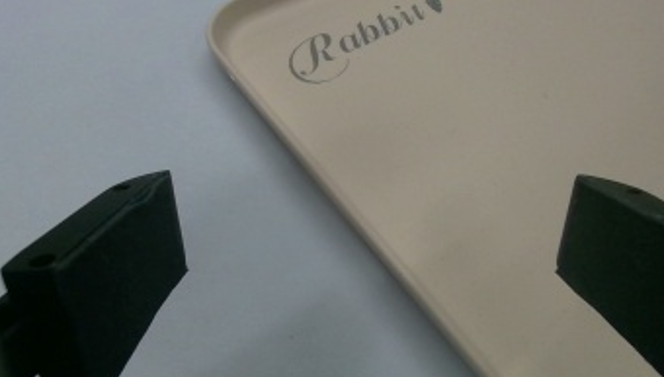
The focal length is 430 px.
Quick one: depth of the tray @ (534, 163) (mm)? A rough figure will do.
174
The spot at (567, 297) is how far from the camera (mm)? A rough figure will do.
141
Judging by depth only, is the spot at (69, 135) nearer to the viewer than the spot at (122, 59)? True or false?
true
Q: distance between the tray @ (534, 163) and the spot at (69, 135) (mm)? A rough figure will do.
197
Compute the depth of the spot at (604, 278) in camera coordinates. In mm, please. A rough figure will do.
82
